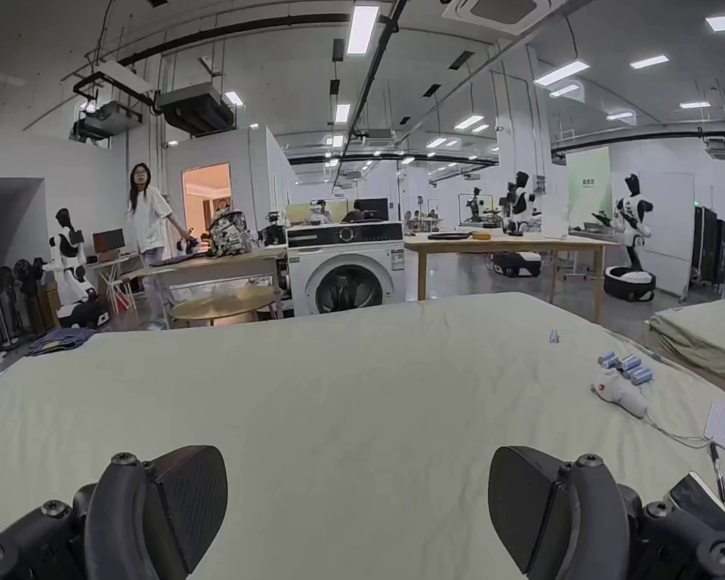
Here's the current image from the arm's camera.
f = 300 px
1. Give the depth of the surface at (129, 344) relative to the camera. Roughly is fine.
The camera is 769 mm from the surface at (129, 344).
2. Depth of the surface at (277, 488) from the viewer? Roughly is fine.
The surface at (277, 488) sits about 310 mm away.
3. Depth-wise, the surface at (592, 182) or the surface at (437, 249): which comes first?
Going with the surface at (437, 249).
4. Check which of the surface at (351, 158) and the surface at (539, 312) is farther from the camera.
The surface at (351, 158) is further away.
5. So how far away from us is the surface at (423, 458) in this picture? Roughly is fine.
That's 356 mm.
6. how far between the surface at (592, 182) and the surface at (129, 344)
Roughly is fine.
That's roughly 5765 mm.
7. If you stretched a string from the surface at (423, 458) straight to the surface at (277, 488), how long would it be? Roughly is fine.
Around 200 mm.
